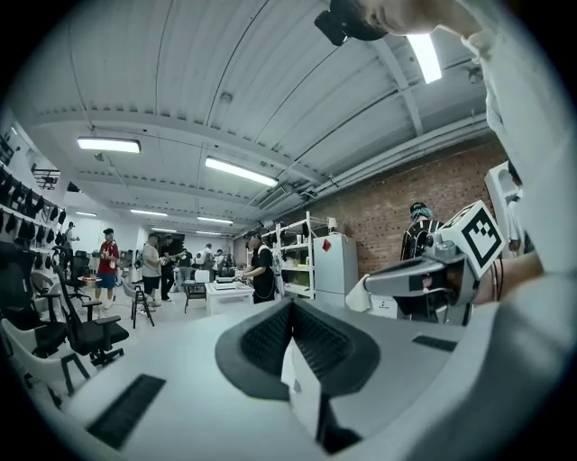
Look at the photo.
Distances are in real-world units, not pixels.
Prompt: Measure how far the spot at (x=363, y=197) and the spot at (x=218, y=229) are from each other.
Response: My estimate is 5223 mm.

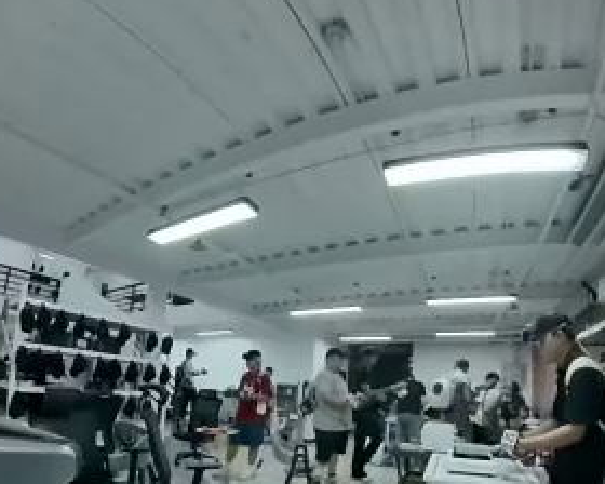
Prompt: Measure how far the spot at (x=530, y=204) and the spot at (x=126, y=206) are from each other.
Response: My estimate is 3739 mm.

